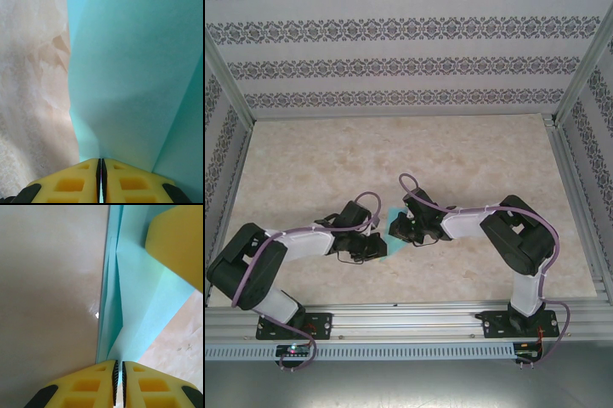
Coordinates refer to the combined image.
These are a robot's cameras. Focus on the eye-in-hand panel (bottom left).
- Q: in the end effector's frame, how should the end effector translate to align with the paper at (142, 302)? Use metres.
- 0.012 m to the right / 0.035 m up
